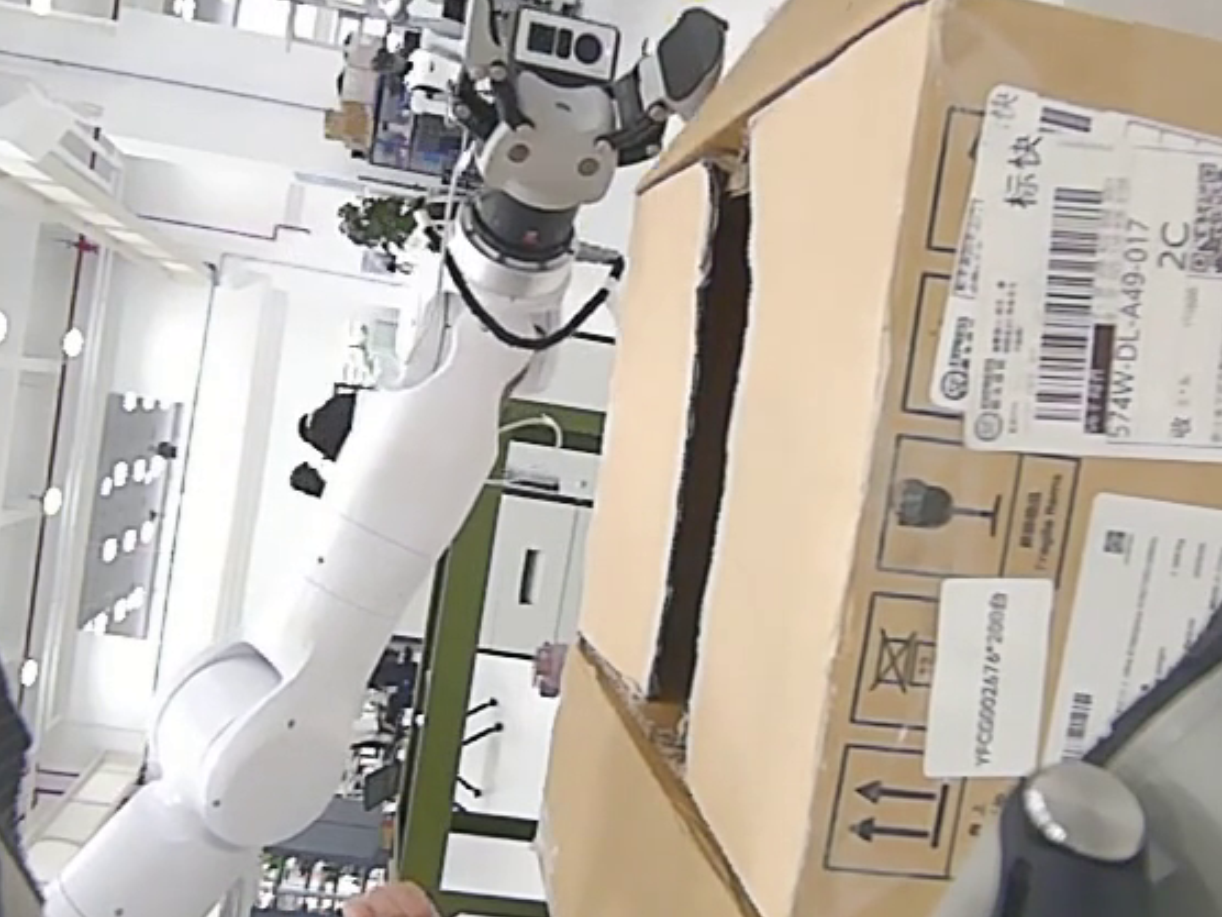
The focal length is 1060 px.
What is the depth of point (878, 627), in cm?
25.0
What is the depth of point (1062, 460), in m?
0.255
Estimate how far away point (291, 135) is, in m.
6.023
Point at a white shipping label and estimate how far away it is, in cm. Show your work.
Location: (1152, 293)
Endpoints: (1151, 455), (1219, 139)
Apparent size = √((1219 − 1151)² + (455 − 139)²) = 323 px
Physical size ≈ 8.0 cm
Distance = focal length × physical size ÷ apparent size = 1060 × 8.0 ÷ 323 = 26.3 cm
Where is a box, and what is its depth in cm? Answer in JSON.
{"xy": [1005, 317], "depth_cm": 25.1}
